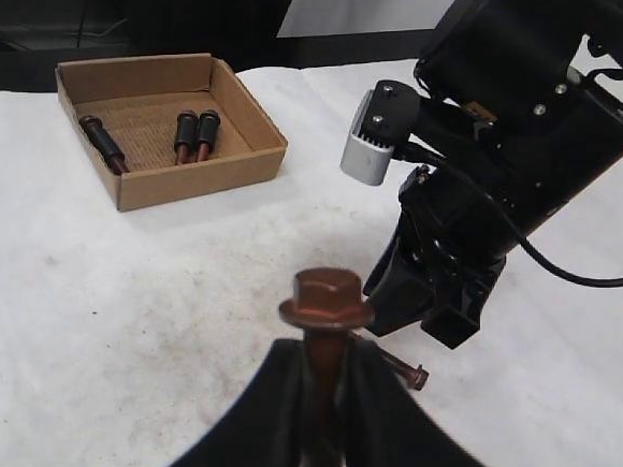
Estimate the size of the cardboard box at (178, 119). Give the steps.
True size ~ 16.6 cm
Edge pixels: (80, 139), (258, 104)
Apparent size = sqrt((258 - 80)**2 + (139 - 104)**2) = 181 px
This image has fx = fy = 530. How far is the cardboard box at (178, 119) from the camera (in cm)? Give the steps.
Distance from the camera = focal length * true size / apparent size = 530 * 16.6 / 181 = 48.6 cm
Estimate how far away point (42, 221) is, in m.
0.400
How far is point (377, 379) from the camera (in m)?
0.096
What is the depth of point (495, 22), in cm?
23.1
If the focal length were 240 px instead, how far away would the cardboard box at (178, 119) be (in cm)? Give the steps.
Distance from the camera = focal length * true size / apparent size = 240 * 16.6 / 181 = 22.0 cm
